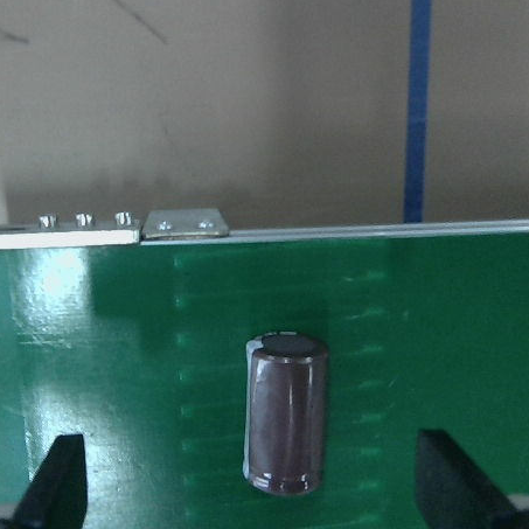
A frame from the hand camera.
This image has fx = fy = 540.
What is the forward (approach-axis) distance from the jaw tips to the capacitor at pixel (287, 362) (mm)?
38
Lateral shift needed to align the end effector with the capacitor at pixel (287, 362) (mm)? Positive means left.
-18
